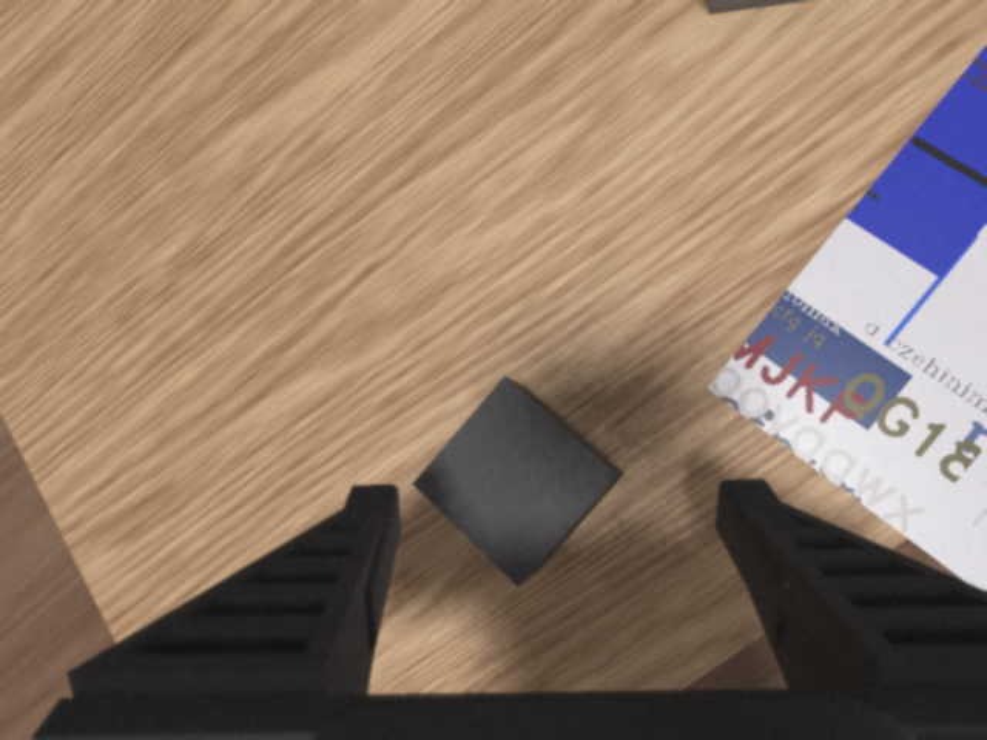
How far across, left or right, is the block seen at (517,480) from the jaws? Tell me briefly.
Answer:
6 mm left, more or less.
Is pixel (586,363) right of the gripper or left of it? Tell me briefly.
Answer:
I'd say right.
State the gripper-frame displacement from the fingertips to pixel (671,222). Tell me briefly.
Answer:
You'd move 33 mm right, 38 mm up and 73 mm forward.
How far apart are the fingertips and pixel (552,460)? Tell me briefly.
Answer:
33 mm.
